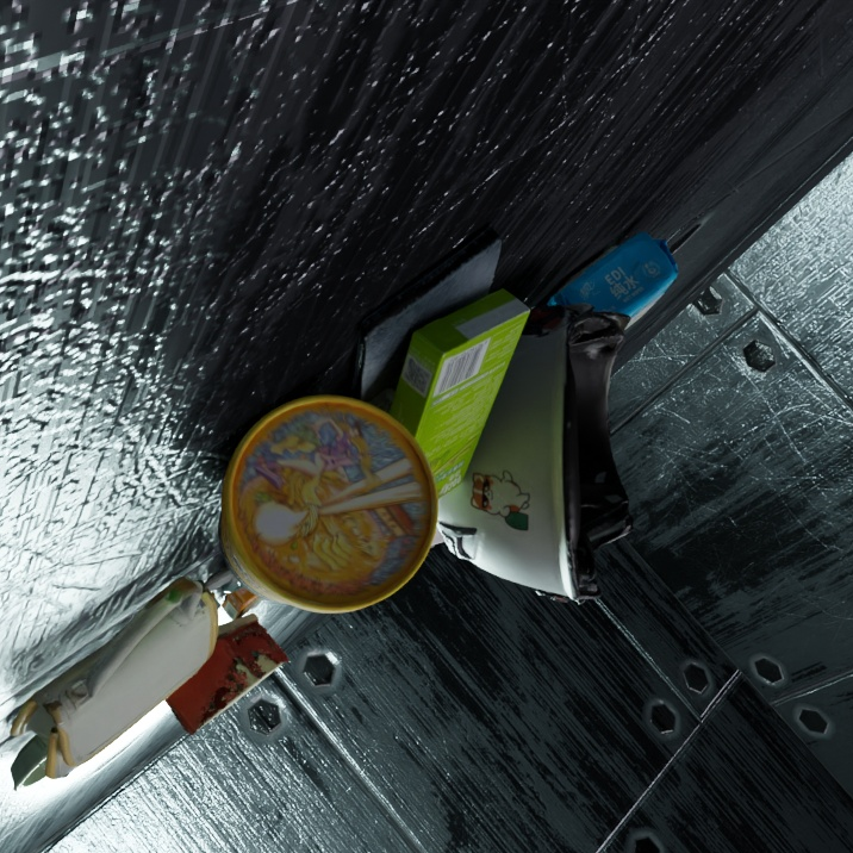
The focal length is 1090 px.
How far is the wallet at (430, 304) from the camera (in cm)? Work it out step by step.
Opposite edges: (497, 232), (354, 390)
Physical size ≈ 12.4 cm
Size in the image = √((497 − 354)² + (390 − 232)²) = 213 px
Distance = focal length × physical size ÷ size in the image = 1090 × 12.4 ÷ 213 = 63.5 cm
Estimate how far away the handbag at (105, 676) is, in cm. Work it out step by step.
Opposite edges: (10, 770), (217, 602)
Physical size ≈ 20.5 cm
Size in the image = √((217 − 10)² + (770 − 602)²) = 267 px
Distance = focal length × physical size ÷ size in the image = 1090 × 20.5 ÷ 267 = 83.7 cm
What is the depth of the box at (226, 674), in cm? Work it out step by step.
Opposite edges: (170, 709), (269, 634)
Physical size ≈ 12.2 cm
Size in the image = √((269 − 170)² + (709 − 634)²) = 124 px
Distance = focal length × physical size ÷ size in the image = 1090 × 12.2 ÷ 124 = 107.2 cm
